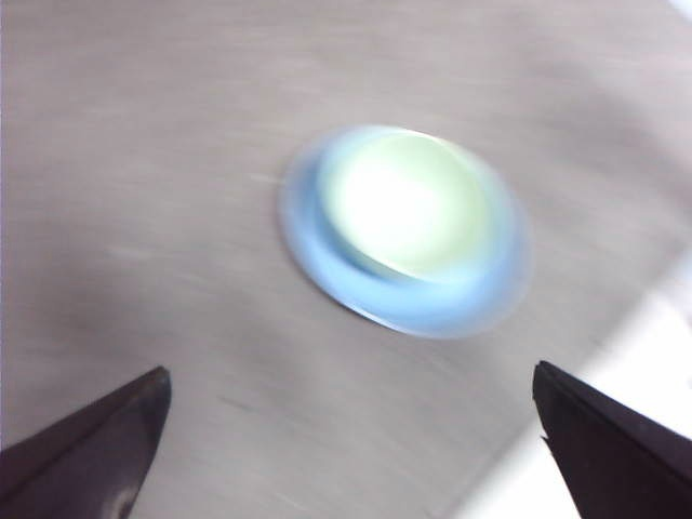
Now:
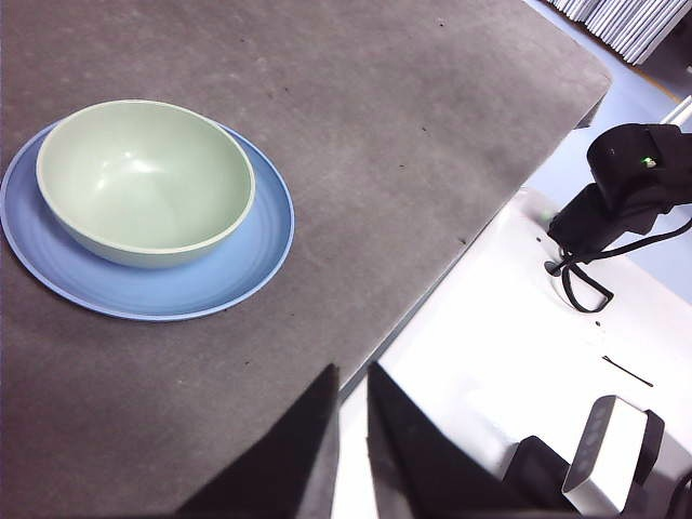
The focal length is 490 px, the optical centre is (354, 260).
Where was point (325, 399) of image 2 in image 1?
on the gripper
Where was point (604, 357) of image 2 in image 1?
out of view
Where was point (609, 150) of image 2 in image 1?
out of view
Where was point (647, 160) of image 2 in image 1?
out of view
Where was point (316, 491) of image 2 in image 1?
on the gripper
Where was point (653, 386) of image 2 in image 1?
out of view
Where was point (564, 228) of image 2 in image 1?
out of view
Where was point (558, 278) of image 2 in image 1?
out of view
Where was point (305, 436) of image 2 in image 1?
on the gripper
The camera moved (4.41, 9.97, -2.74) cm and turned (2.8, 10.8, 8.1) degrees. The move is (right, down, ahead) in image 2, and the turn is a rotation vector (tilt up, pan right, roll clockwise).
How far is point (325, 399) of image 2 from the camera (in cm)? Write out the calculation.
Same point in image 1: it moves with the camera, so can't triangulate
Depth by eye ~ 10.1 cm
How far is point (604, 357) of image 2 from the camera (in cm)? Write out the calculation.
Same point in image 1: out of view, so can't triangulate
Depth by eye ~ 48.5 cm
